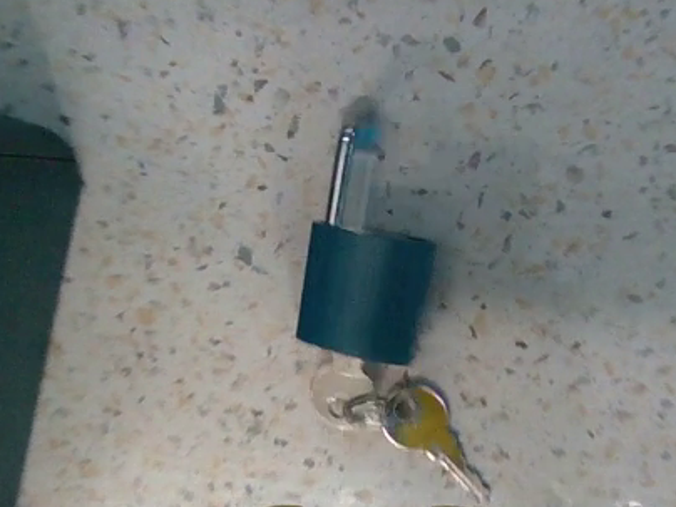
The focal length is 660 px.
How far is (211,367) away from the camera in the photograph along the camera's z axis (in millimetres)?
143

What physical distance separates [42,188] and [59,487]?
7.3cm

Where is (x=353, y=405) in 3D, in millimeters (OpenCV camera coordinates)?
(3, 33, 138)

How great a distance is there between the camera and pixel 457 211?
0.130 meters

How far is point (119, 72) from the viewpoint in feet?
0.459

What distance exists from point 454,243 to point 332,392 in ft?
0.134

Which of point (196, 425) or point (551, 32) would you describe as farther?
point (196, 425)

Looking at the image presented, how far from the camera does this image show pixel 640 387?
0.127m

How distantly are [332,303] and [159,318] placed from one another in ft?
0.143

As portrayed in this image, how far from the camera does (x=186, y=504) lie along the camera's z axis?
148mm

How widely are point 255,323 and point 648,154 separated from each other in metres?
0.085

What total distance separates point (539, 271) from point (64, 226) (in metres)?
0.100

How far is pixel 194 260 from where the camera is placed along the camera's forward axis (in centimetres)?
14.1

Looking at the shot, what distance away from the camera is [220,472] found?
0.146 meters

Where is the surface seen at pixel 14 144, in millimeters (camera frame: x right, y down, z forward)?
(-60, -20, 124)

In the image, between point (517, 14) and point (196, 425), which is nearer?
point (517, 14)

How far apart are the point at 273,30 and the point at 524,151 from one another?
5.5cm

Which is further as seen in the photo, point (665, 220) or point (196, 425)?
point (196, 425)

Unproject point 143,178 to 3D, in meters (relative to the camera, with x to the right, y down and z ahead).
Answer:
(-0.041, -0.016, 0.142)

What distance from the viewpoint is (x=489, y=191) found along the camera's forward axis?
0.129m

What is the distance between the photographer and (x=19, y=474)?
0.154 metres
